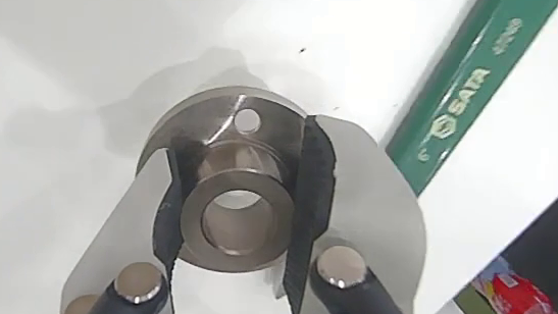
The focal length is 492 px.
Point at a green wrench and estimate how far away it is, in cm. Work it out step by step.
Pixel: (497, 25)
Opposite edges: (460, 23), (516, 63)
Size in pixels = sqrt((516 - 460)^2 + (63 - 23)^2) = 69 px
Physical size: about 2.1 cm
Depth = focal length * physical size / size in pixels = 492 * 2.1 / 69 = 15.0 cm
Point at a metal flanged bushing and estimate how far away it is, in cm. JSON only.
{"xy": [214, 126], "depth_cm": 12.6}
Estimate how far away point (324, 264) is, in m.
0.085
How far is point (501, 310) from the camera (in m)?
0.666
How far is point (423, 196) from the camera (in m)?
0.173
